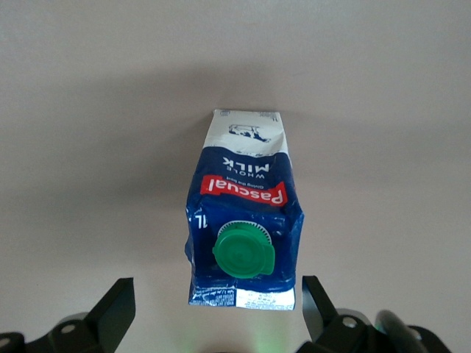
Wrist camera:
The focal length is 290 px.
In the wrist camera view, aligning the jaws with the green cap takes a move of 14 millimetres to the right and 20 millimetres up.
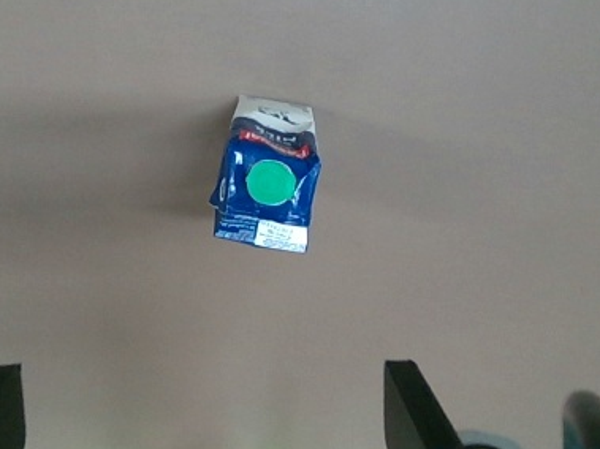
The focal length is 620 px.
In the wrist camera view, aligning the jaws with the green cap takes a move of 32 millimetres to the right and 7 millimetres up.
